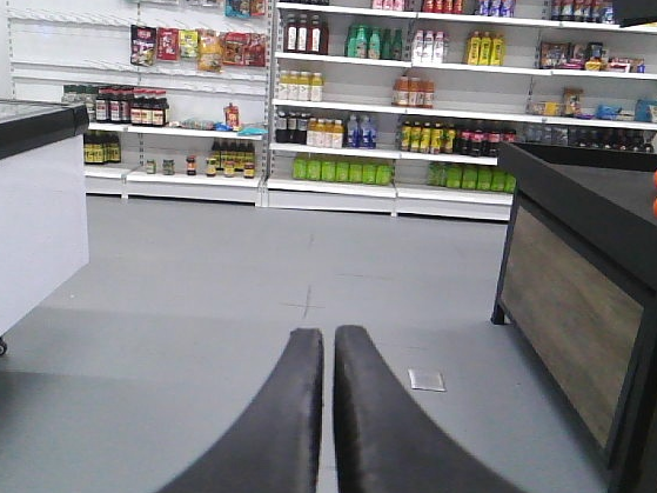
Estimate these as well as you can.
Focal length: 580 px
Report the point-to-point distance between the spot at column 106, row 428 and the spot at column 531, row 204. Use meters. 1.55 meters
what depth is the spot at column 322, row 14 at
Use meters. 3.79 meters
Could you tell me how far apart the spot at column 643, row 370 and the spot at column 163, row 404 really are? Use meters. 1.28 meters
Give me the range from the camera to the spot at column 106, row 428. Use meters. 1.63 meters
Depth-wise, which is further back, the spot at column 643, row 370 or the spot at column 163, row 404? The spot at column 163, row 404
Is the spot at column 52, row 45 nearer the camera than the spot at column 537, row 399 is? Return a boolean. False
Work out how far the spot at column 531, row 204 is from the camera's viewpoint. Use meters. 2.08 meters
